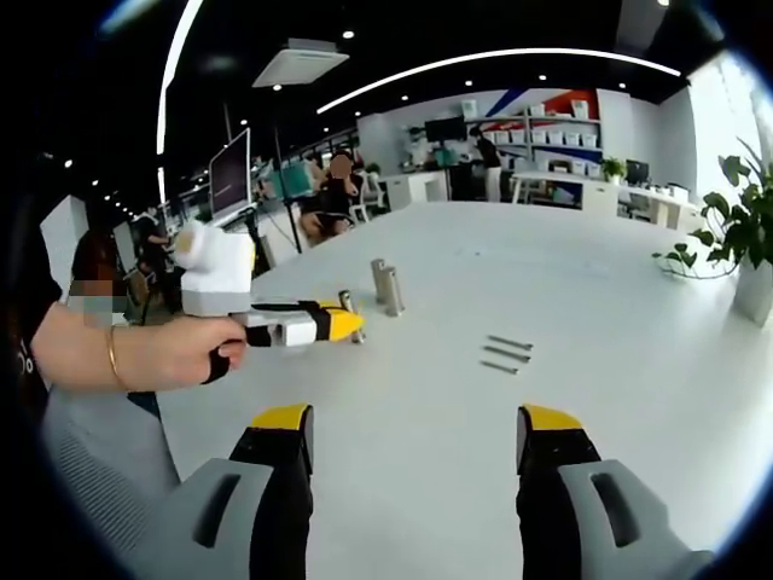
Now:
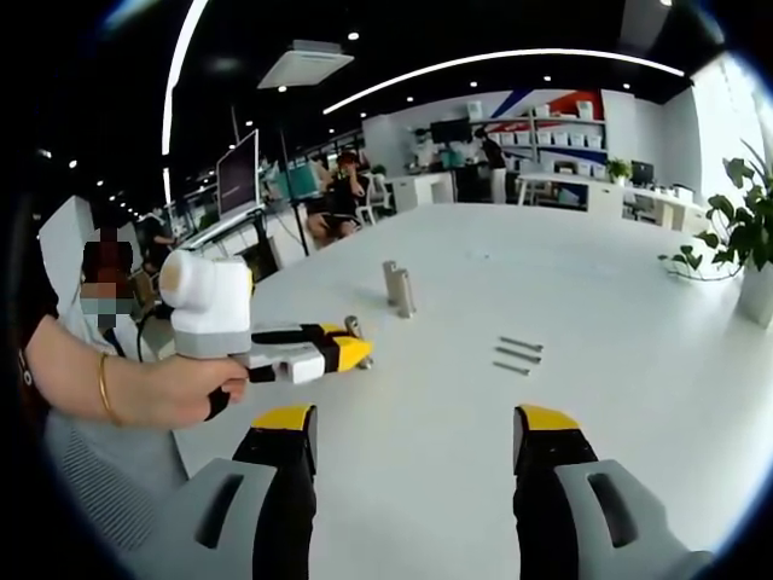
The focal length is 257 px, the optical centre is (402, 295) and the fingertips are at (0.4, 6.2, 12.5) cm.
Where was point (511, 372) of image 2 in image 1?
[500, 372]
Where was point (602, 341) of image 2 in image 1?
[593, 339]
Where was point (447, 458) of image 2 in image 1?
[436, 458]
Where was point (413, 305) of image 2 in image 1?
[401, 303]
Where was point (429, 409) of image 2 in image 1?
[416, 408]
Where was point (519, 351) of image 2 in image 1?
[509, 349]
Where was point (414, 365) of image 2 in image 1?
[402, 364]
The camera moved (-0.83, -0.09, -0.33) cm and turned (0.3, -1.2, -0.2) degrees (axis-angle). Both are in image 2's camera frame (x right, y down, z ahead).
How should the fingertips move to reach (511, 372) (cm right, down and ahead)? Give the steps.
Same point in image 1: (500, 372)
Lens distortion: small
Without the rotation = (500, 372) rotated by (-0.3, 1.2, 0.2) degrees = (506, 374)
Disparity in x = 506 − 511 = -5 px, too small to triangulate
Depth ≈ 23.2 cm
Right of the camera ≈ 11.0 cm
Down from the camera ≈ 7.7 cm
From the fingertips = (right, down, depth) − fingertips = (11.0, 7.7, 23.2) − (0.4, 6.2, 12.5) = (10.6, 1.5, 10.7) cm
Would the fingertips close on that exact spot? no
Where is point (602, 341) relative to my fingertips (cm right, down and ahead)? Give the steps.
Same point in image 1: (593, 339)
Lens distortion: too large to triangulate
Depth ≈ 23.3 cm
Right of the camera ≈ 23.7 cm
Down from the camera ≈ 5.5 cm
From the fingertips = (right, down, depth) − fingertips = (23.7, 5.5, 23.3) − (0.4, 6.2, 12.5) = (23.3, -0.7, 10.8) cm
Would the fingertips close on that exact spot? no
